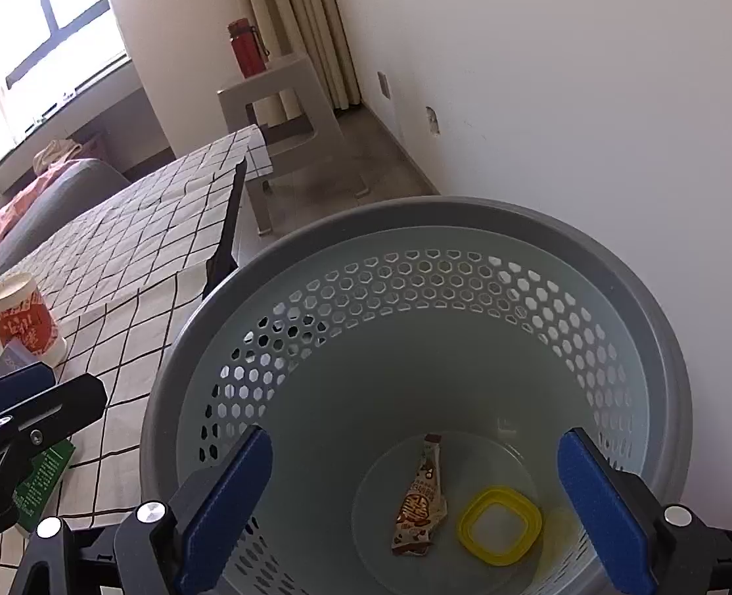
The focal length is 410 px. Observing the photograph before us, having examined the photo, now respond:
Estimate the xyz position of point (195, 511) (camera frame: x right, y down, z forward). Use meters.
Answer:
(-0.038, 0.044, 0.072)

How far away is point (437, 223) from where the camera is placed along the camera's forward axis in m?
0.258

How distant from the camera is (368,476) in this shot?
1.251 feet

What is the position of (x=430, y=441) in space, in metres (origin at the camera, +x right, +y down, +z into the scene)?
(0.062, 0.142, 0.379)

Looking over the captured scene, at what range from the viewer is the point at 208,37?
1590 millimetres

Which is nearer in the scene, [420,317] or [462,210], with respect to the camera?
[462,210]

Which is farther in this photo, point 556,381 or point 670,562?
point 556,381

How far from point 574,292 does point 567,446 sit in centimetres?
13.5

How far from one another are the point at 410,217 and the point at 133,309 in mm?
244

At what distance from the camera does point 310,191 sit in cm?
133.9

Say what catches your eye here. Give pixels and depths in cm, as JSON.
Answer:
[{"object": "yellow lid", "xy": [500, 526], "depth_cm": 30.8}, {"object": "snack wrapper", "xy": [418, 501], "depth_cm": 34.5}]

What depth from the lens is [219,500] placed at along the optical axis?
7.8 cm

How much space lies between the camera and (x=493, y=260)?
25.2 cm

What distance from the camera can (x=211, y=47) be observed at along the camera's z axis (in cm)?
162.9

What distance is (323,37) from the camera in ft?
5.204

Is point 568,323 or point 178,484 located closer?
point 178,484

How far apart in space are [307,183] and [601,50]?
48.06 inches

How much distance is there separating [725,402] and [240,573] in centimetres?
36.5
